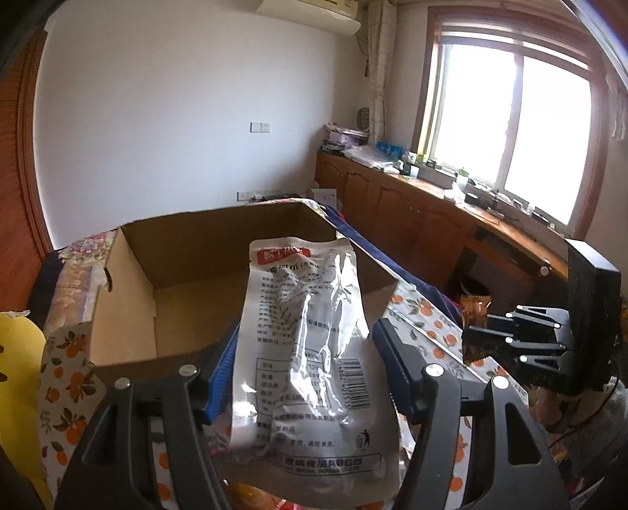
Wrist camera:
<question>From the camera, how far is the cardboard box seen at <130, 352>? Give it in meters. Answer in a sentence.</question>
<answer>It's 0.180 m away.</answer>
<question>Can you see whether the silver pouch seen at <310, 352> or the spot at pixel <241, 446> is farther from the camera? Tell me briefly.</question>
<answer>Probably the silver pouch seen at <310, 352>.</answer>
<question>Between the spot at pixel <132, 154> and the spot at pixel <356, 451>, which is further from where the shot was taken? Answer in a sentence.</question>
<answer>I think the spot at pixel <132, 154>.</answer>
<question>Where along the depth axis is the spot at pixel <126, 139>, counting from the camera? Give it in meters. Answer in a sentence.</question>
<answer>I'd say 1.187 m.</answer>
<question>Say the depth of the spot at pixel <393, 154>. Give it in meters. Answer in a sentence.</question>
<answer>I'd say 1.738 m.</answer>
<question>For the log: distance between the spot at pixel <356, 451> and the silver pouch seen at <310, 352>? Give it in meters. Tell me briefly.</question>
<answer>roughly 0.043 m</answer>
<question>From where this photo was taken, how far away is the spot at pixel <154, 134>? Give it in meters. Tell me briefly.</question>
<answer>Maybe 1.307 m.</answer>
